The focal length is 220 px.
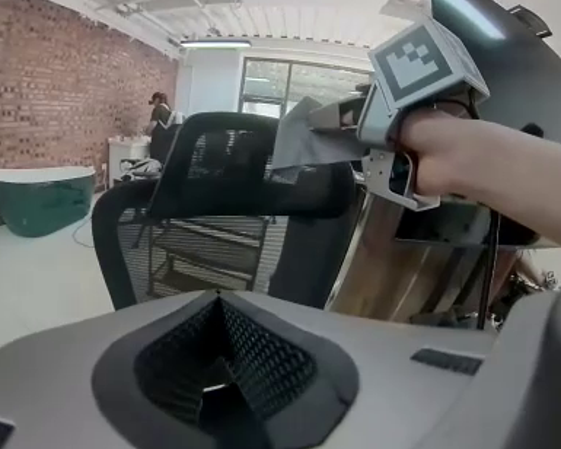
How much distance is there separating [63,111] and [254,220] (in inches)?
111.94

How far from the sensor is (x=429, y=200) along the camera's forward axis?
0.638 ft

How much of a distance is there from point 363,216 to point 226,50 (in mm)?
4065

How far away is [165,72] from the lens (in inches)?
117.31

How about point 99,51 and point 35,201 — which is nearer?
point 35,201

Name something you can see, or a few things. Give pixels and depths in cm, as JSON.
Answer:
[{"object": "cloth", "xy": [302, 137], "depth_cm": 28.6}, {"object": "chair", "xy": [209, 206], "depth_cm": 29.6}]

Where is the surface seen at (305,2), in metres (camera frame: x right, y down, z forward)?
(0.387, -2.118, 1.524)

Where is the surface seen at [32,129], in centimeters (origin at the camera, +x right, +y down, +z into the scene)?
(-245.7, -85.0, 118.0)

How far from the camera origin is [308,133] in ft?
0.928

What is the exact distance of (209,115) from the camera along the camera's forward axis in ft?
0.825

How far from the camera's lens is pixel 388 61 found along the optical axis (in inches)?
6.19

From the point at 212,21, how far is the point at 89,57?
1727mm

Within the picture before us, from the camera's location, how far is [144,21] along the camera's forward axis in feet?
6.297

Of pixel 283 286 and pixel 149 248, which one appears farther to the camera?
pixel 283 286

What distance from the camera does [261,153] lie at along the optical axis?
31.0 cm

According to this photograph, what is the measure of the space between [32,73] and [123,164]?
140.6cm

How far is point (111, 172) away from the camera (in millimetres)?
2483
